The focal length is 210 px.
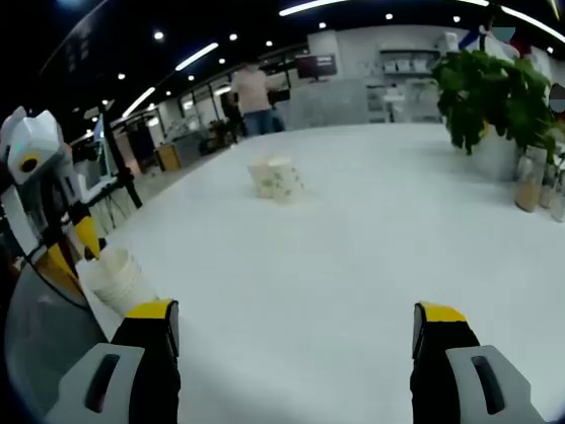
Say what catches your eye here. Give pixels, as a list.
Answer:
- leafy potted plant (492, 95)
- person (253, 95)

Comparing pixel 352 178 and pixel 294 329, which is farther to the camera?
pixel 352 178

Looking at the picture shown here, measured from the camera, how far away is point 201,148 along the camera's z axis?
5350 mm

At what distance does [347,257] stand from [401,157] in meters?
0.391

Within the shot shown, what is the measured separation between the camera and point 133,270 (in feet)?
0.615

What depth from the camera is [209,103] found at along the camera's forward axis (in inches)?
221.87

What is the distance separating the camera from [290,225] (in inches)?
14.08

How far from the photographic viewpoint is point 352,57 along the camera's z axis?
150.60 inches

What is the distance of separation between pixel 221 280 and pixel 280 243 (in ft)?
0.339

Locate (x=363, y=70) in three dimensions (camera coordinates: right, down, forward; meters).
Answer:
(1.810, -3.242, 3.879)

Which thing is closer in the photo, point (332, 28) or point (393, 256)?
point (393, 256)

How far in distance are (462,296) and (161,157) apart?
6.106 m

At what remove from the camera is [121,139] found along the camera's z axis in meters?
4.862

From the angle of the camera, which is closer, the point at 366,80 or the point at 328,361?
the point at 328,361

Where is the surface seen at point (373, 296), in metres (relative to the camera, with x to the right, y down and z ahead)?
(0.096, 0.090, 0.201)

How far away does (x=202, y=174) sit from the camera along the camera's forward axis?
0.813 meters

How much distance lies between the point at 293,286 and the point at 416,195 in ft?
0.901

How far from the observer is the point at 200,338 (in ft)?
0.664
